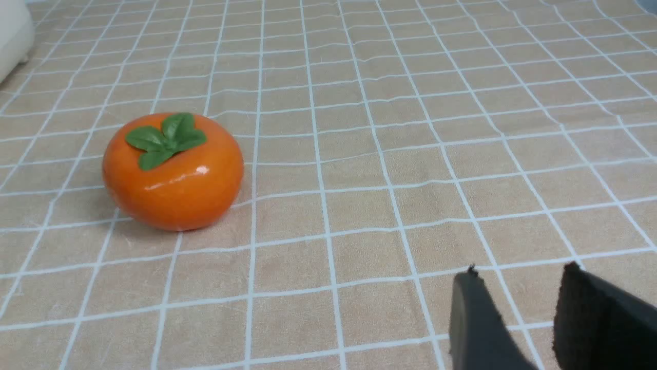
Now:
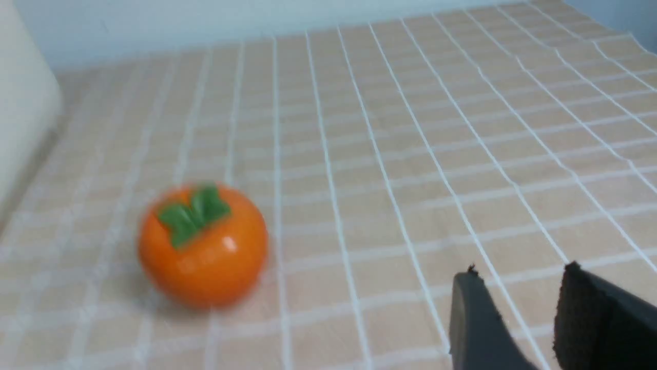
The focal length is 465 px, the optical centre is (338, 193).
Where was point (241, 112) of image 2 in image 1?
[225, 48]
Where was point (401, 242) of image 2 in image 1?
[380, 181]
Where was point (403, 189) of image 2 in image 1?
[387, 131]
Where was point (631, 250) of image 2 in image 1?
[610, 200]
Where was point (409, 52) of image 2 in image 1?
[405, 2]
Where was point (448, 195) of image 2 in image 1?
[433, 140]
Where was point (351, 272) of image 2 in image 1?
[326, 206]
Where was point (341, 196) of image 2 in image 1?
[322, 134]
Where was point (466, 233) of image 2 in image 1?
[447, 177]
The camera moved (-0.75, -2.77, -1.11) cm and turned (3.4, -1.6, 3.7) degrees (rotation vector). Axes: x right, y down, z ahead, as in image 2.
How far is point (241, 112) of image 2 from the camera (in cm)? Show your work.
Same point in image 1: (225, 48)
Lens distortion: small
Without the rotation = (225, 48) rotated by (-3.4, 1.6, -3.7) degrees = (232, 86)
Parallax in y = 86 - 112 = -26 px
Pixels from centre = 86 - 193 = -107 px
Depth = (focal length * move down - pixels from centre * move ahead) / parallax = (465 * (-2.77) - (-107) * (-1.11)) / (-26) = (-1288.05 - 118.77) / (-26) = -1406.82 / (-26) = 54.1 cm
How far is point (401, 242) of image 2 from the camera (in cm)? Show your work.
Same point in image 1: (380, 181)
Lens distortion: small
Without the rotation = (380, 181) rotated by (-3.4, 1.6, -3.7) degrees = (393, 205)
Parallax in y = 205 - 242 = -37 px
Pixels from centre = 205 - 193 = 12 px
Depth = (focal length * move down - pixels from centre * move ahead) / parallax = (465 * (-2.77) - 12 * (-1.11)) / (-37) = (-1288.05 - (-13.32)) / (-37) = -1274.73 / (-37) = 34.5 cm
